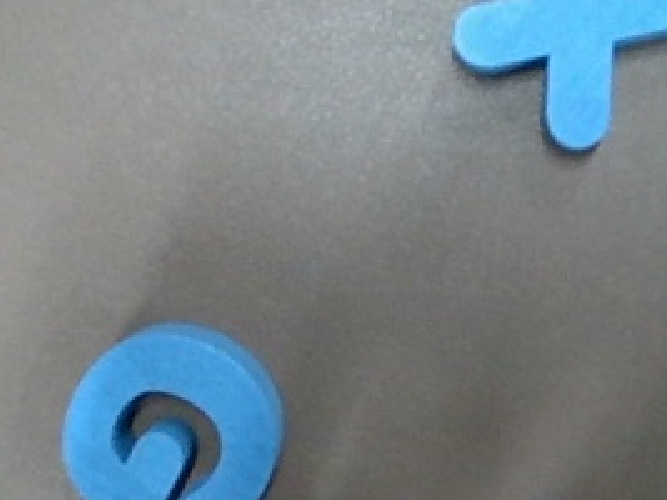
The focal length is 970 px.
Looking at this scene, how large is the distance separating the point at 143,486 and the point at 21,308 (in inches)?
1.29

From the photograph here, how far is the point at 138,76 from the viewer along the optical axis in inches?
5.67

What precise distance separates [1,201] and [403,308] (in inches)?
2.45

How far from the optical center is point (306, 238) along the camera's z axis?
14.3cm

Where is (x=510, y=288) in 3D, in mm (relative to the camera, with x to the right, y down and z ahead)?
(26, 6, 141)

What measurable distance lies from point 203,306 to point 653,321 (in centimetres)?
6.6

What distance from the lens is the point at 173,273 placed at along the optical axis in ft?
0.478

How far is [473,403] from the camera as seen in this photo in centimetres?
14.2

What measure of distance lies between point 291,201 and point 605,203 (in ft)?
0.149

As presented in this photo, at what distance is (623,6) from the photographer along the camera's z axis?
13.0cm

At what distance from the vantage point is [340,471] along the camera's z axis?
0.476 ft

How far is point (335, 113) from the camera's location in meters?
0.142

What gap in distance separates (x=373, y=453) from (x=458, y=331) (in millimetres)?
23

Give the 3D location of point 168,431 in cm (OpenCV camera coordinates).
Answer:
(-2.4, 2.7, 14.3)

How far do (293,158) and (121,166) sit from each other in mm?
26

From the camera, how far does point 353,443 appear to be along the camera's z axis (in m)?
0.145

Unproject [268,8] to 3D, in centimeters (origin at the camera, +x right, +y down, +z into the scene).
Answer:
(-0.9, -3.4, 14.2)

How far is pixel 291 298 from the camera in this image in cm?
14.4
